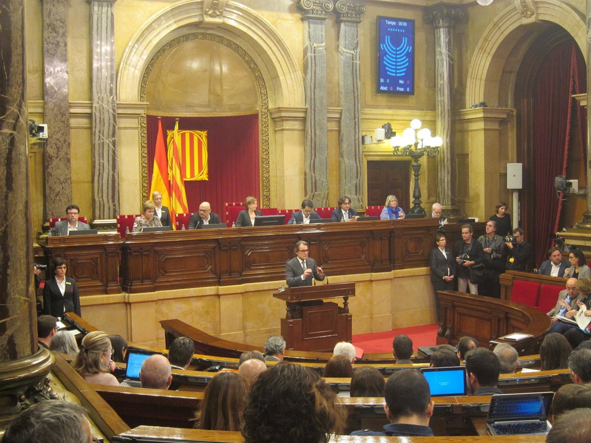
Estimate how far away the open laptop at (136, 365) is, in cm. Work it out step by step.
Opposite edges: (140, 350), (132, 386)
Physical size: about 24.5 cm
Size in the image = sqrt((140 - 132)^2 + (386 - 350)^2) = 37 px
Focal length: about 700 px
Distance = focal length * physical size / size in the image = 700 * 24.5 / 37 = 463.5 cm
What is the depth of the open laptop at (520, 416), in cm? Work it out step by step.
Opposite edges: (487, 413), (548, 412)
Physical size: about 27.9 cm
Size in the image = sqrt((548 - 487)^2 + (413 - 412)^2) = 61 px
Distance = focal length * physical size / size in the image = 700 * 27.9 / 61 = 320.2 cm
